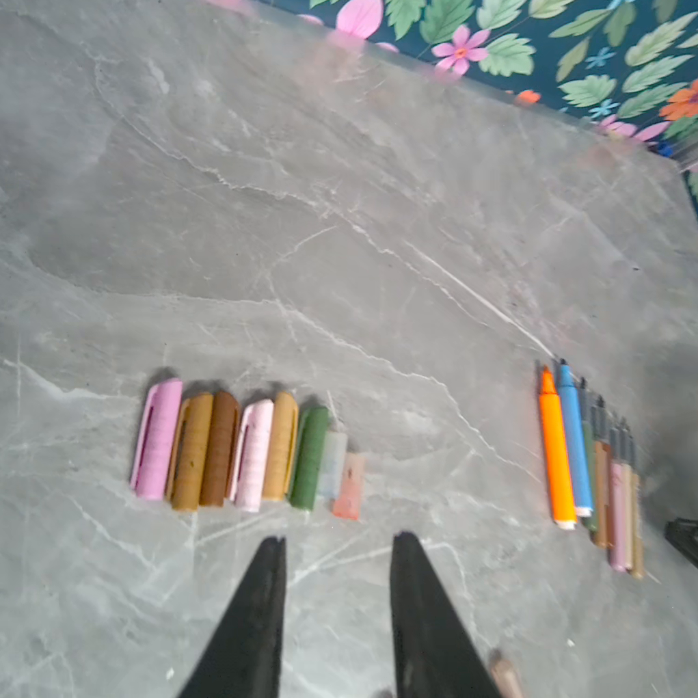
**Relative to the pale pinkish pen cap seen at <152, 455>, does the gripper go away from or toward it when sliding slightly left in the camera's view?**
toward

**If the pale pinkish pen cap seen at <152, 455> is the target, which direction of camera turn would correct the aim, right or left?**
left

